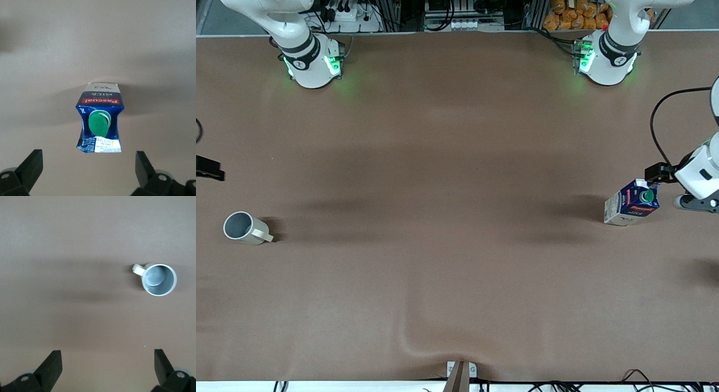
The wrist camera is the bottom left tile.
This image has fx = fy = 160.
> How far laterally do the gripper fingers have to travel to be aligned with the cup at pixel <158, 279>? I need it in centimetres. Round it. Positive means right.
14
> How far past the fingertips, in the pointing direction, is the cup at pixel <158, 279>? I need it in centimetres. Round it.
33
> Up or down, going by the wrist camera, to point the end effector at the cup at pixel <158, 279>?
up
